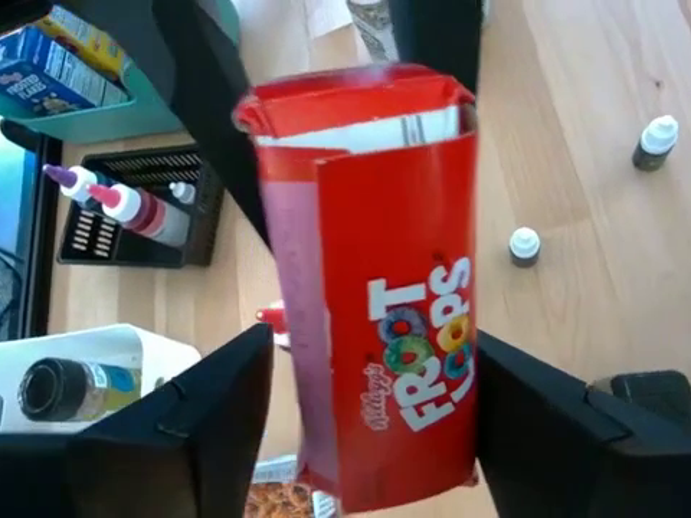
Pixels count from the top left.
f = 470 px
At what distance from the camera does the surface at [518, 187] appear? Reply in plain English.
Roughly 35.2 centimeters.
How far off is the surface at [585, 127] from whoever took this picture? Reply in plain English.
It's about 34.7 centimeters away.
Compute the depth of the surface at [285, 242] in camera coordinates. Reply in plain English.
The surface at [285, 242] sits about 7.2 centimeters away.
